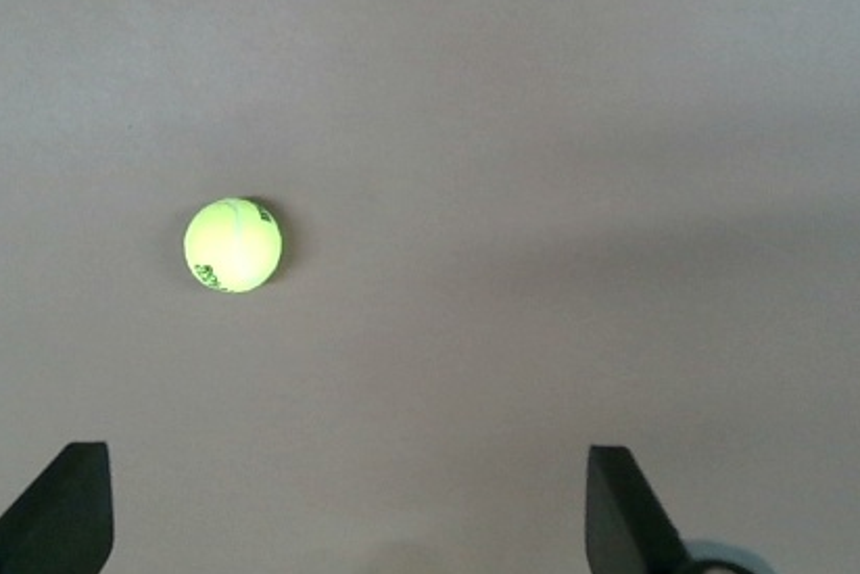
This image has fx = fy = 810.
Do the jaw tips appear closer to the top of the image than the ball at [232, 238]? No.
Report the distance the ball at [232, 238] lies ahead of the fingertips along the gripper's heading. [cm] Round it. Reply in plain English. The along-axis distance from the fingertips to the ball at [232, 238] works out to 41 cm.
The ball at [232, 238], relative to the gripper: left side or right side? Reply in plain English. With respect to the fingers, the ball at [232, 238] is located on the left.
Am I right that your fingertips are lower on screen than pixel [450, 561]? No.
